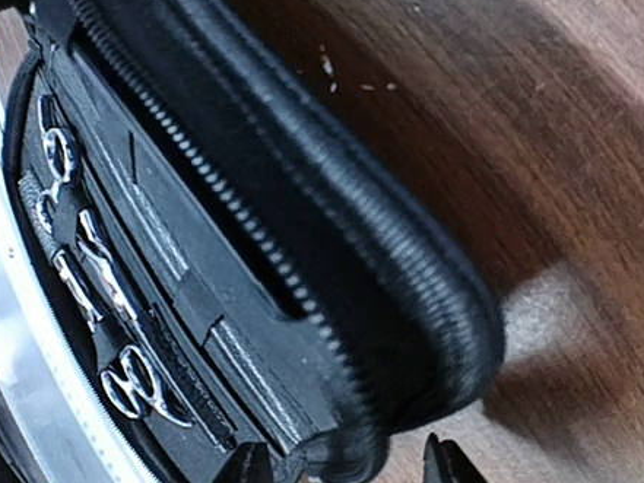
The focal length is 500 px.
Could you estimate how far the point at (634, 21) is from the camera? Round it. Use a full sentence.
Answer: The point at (634, 21) appears at a camera distance of 0.06 metres.
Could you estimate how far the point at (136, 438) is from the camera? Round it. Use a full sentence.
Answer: The point at (136, 438) appears at a camera distance of 0.21 metres.
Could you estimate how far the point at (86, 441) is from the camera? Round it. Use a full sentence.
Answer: The point at (86, 441) appears at a camera distance of 0.33 metres.
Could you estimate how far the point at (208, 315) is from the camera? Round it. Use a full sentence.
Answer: The point at (208, 315) appears at a camera distance of 0.15 metres.
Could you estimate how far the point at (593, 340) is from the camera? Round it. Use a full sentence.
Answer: The point at (593, 340) appears at a camera distance of 0.08 metres.
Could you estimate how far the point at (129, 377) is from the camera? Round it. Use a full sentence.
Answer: The point at (129, 377) appears at a camera distance of 0.19 metres.
